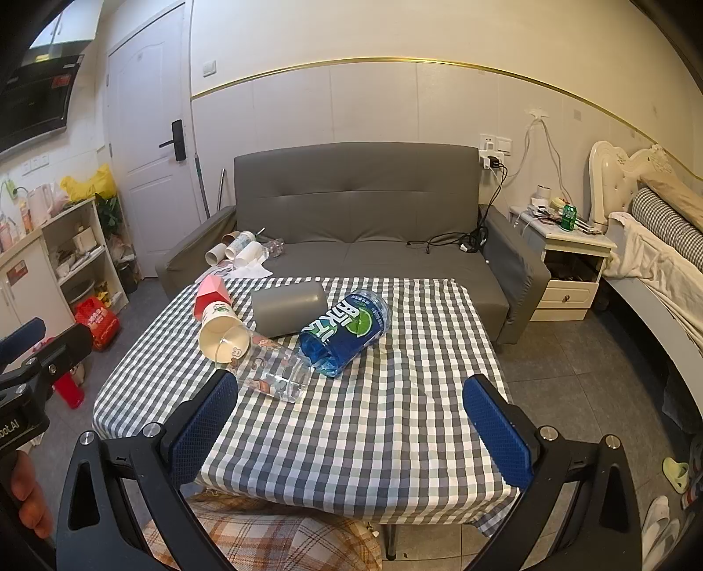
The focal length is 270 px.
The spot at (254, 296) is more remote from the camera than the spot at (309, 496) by 6.3 inches.
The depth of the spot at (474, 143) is 39.9 inches.
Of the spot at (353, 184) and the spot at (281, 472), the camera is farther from the spot at (353, 184).
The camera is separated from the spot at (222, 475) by 7.9 inches.
